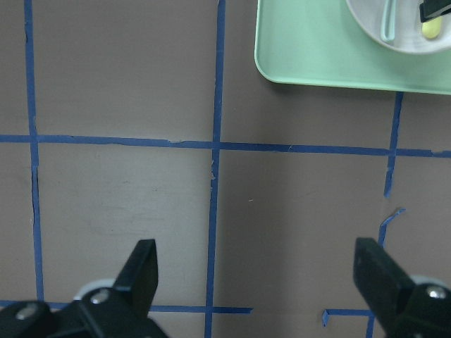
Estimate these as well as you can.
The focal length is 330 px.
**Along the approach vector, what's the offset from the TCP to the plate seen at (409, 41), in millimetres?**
303 millimetres

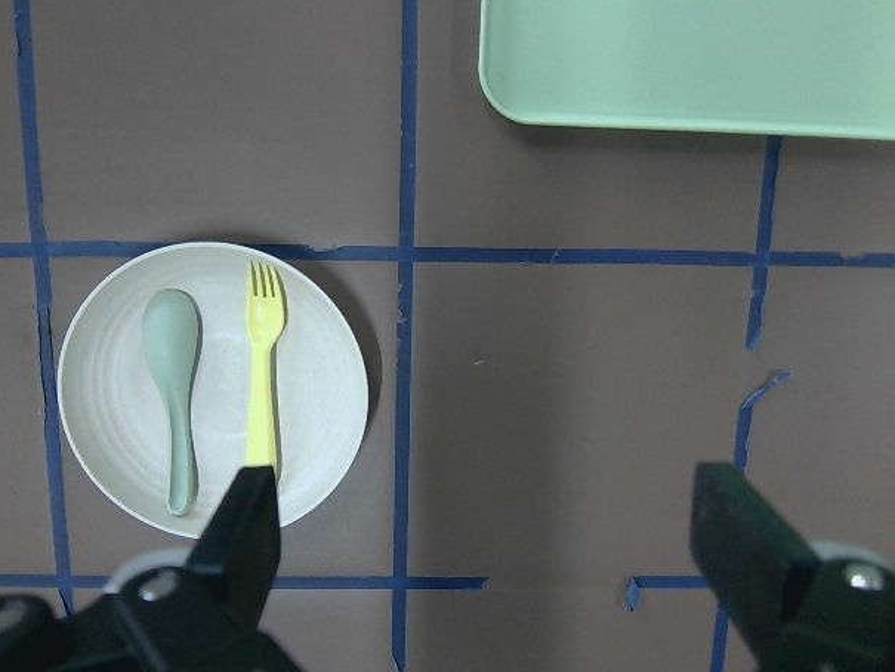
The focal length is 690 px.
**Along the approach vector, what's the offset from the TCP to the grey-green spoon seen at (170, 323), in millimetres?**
292 millimetres

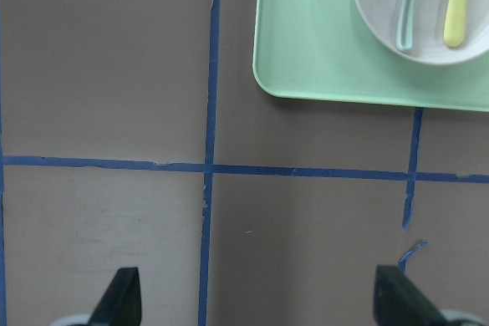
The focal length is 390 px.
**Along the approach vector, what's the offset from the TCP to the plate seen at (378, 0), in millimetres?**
321 millimetres

